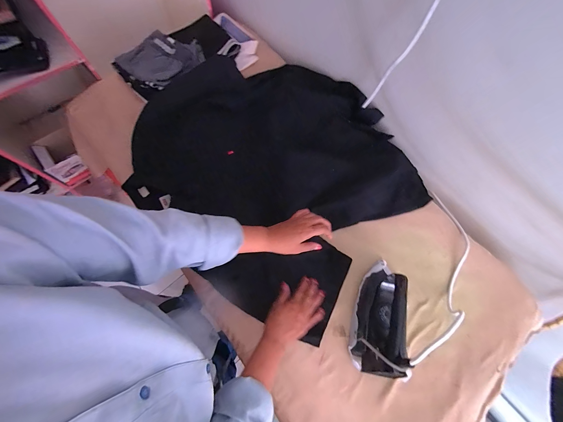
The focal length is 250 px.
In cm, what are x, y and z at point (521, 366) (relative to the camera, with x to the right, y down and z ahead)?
(121.1, 78.1, 124.3)

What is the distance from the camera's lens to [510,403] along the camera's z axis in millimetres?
1213

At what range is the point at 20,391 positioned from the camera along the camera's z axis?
0.544 feet

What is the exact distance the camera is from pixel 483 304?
1.851 feet

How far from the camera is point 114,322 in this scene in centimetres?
24.6

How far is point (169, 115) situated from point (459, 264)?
79.3 cm

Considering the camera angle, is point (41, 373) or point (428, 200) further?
point (428, 200)

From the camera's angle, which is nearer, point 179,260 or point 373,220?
point 179,260

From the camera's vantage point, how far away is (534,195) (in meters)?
0.56

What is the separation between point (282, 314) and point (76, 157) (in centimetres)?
93.8

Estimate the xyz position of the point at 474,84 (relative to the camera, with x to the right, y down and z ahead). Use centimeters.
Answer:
(44.6, -29.2, 57.0)

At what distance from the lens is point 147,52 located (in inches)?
27.18

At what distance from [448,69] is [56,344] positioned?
2.632ft

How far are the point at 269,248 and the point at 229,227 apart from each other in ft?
0.30

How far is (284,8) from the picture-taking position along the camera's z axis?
968 millimetres

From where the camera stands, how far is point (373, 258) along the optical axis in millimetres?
591

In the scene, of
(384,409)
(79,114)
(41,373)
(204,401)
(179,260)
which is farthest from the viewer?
(79,114)

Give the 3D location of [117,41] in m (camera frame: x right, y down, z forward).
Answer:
(-0.734, -0.761, 1.104)

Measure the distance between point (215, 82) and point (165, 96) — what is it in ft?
0.47

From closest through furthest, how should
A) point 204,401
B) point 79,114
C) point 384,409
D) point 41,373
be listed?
point 41,373 < point 204,401 < point 384,409 < point 79,114

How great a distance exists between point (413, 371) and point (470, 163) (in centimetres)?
51.7

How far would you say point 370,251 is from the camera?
1.950 feet

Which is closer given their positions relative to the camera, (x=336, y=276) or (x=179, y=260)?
(x=179, y=260)
